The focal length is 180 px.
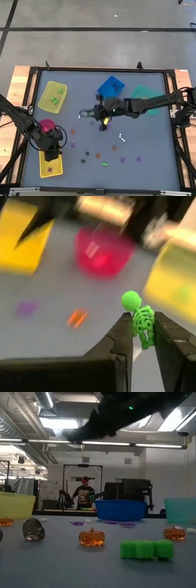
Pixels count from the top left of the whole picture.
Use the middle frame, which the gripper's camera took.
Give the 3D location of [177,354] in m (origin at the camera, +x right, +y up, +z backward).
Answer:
(0.030, -0.023, -0.063)

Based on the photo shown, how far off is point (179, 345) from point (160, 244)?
445 mm

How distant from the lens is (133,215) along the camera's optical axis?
0.416 m

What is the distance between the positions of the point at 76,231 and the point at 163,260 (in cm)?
22.2

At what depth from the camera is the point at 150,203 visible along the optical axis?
1.234 ft

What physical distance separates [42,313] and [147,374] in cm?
18.3

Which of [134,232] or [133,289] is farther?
[134,232]

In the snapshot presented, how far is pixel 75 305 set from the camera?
306 mm

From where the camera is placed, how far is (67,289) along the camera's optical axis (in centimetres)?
32.3

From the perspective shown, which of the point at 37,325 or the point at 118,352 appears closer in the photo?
the point at 118,352

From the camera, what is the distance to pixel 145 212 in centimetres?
39.7

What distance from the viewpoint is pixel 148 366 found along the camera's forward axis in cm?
26.0

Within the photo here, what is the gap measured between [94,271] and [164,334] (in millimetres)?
291

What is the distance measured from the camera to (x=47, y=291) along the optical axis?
0.314 metres

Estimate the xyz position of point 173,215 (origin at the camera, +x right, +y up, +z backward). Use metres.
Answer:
(0.989, 1.039, -2.195)

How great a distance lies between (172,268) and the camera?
0.414 meters

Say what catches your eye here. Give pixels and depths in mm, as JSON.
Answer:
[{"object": "small green plastic skeleton", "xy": [141, 320], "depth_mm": 98}]

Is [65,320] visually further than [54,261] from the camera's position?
No
